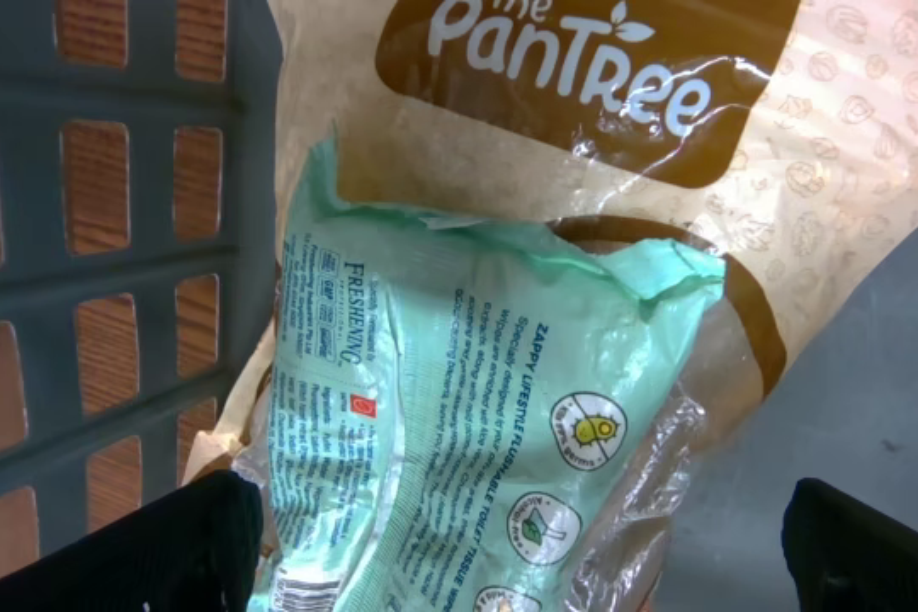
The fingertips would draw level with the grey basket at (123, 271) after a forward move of 3.7 cm.
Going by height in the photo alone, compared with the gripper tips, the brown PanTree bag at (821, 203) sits higher.
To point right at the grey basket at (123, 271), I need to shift 8.2 cm to the left and 2.8 cm up.
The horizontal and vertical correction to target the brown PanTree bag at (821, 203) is 5.7 cm to the right and 4.5 cm up.
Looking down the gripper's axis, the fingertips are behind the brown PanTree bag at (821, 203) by 2.7 cm.
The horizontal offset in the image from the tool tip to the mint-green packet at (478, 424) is 0.5 cm to the left.
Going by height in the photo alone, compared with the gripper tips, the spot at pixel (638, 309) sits higher.
